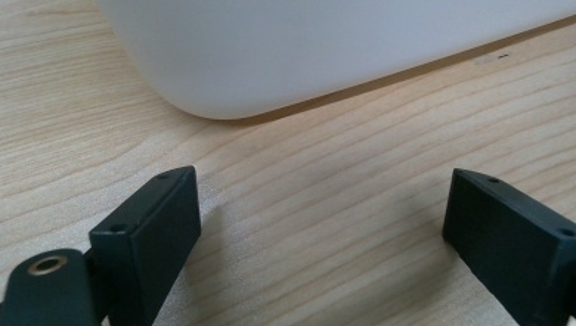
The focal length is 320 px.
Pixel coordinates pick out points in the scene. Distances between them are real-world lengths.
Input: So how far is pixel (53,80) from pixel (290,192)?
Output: 11.0 centimetres.
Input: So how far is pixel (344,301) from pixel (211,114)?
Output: 7.3 centimetres.
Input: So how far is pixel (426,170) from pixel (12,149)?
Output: 15.0 centimetres.
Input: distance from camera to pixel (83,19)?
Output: 15.2 centimetres.
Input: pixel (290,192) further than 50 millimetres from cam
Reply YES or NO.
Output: YES.
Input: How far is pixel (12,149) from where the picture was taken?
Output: 11.7 centimetres.
